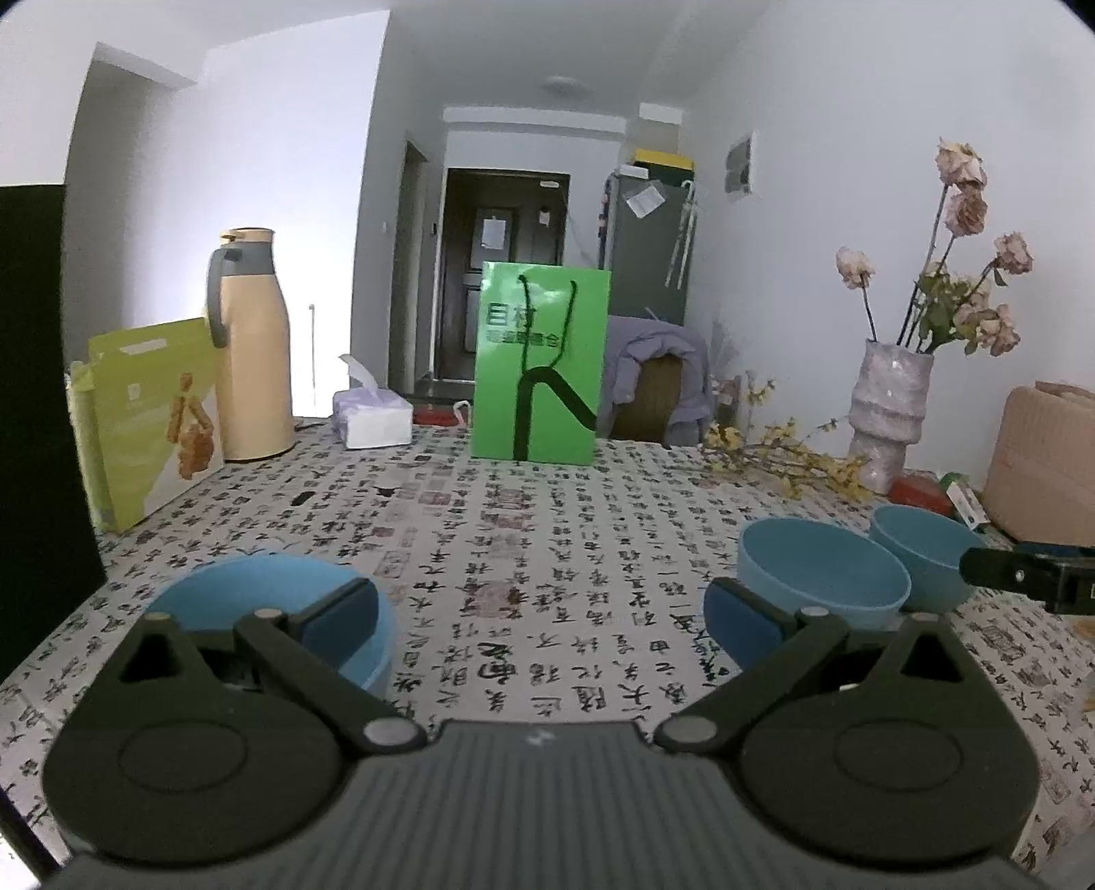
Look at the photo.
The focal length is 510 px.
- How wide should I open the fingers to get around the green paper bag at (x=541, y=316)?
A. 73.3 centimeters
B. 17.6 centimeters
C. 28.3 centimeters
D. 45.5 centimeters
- B
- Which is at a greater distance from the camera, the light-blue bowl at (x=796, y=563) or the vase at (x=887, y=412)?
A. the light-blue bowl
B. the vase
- B
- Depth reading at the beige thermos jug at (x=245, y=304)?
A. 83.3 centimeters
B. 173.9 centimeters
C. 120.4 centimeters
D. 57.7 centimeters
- D
